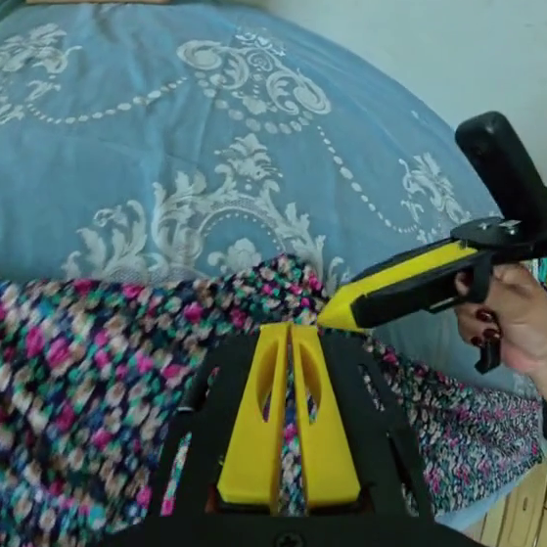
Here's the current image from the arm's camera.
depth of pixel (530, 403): 40 centimeters
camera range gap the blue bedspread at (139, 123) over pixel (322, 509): 19 centimeters
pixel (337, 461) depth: 6 centimeters
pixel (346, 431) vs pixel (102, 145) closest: Pixel (346, 431)
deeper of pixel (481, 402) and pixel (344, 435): Pixel (481, 402)
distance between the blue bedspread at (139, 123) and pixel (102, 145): 4 centimeters
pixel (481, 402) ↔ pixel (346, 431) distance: 39 centimeters
